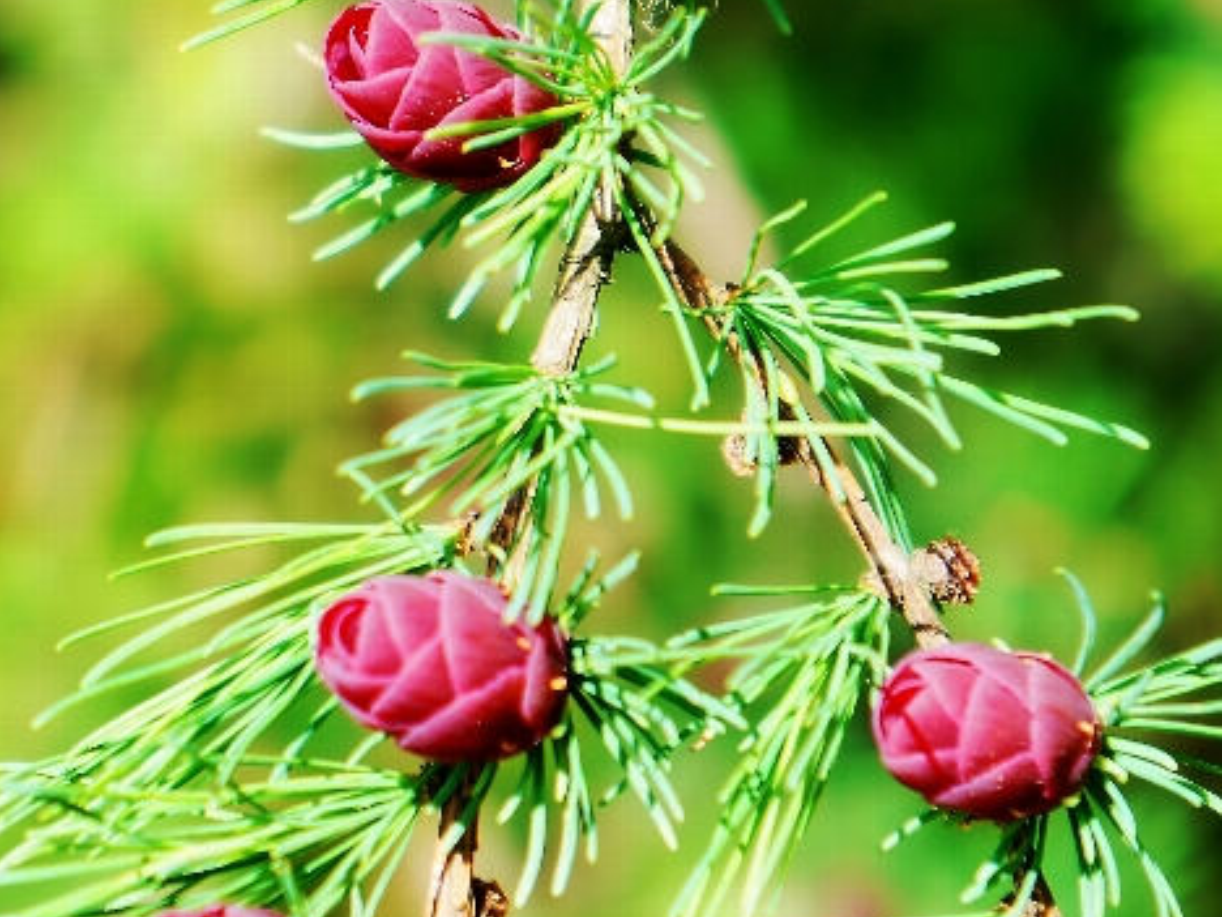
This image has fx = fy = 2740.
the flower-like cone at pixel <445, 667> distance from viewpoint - 14 cm.
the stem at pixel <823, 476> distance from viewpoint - 16 cm.
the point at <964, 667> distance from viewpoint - 15 cm.
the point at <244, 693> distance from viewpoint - 16 cm.
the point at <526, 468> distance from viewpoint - 15 cm.
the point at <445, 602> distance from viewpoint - 14 cm.
